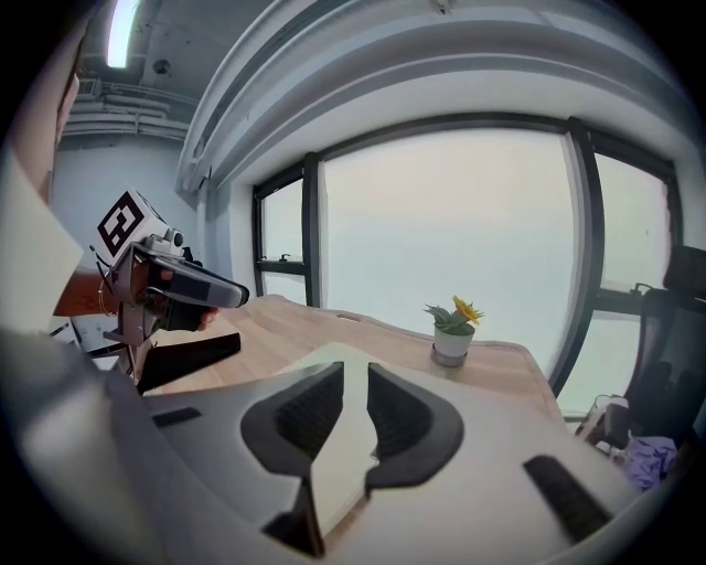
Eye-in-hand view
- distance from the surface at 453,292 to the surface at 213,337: 1118 mm.
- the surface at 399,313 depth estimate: 1012 mm.
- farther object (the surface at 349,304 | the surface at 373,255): The surface at 349,304.
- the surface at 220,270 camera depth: 1779 mm.
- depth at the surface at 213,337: 494 mm.
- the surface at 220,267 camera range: 1769 mm.
